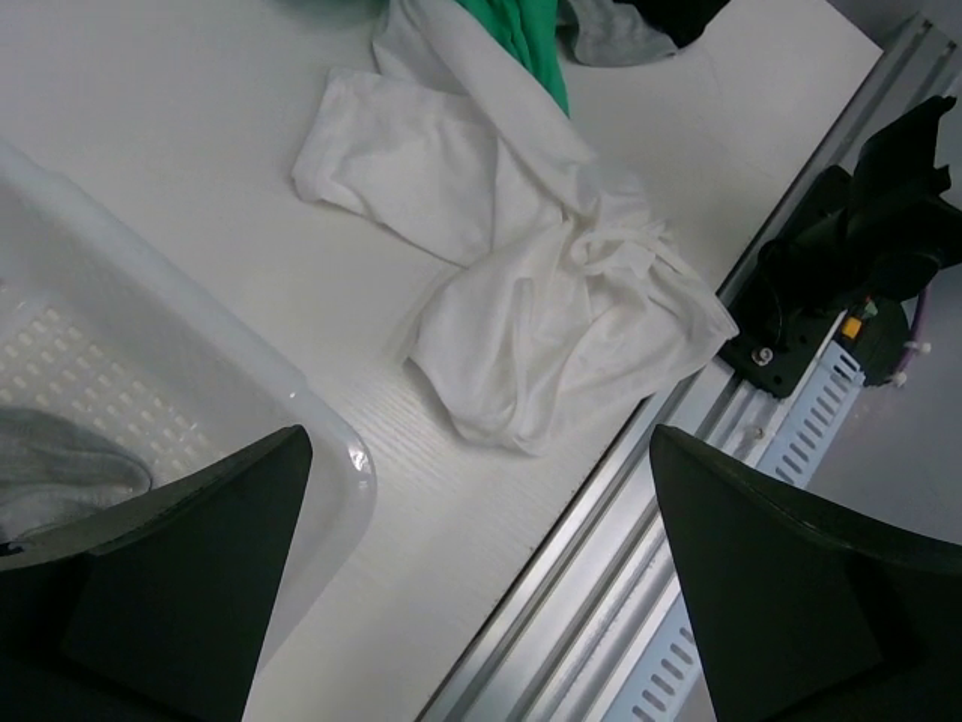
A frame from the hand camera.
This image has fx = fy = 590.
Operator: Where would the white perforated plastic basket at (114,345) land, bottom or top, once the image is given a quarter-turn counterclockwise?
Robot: bottom
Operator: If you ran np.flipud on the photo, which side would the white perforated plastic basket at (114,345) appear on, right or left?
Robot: left
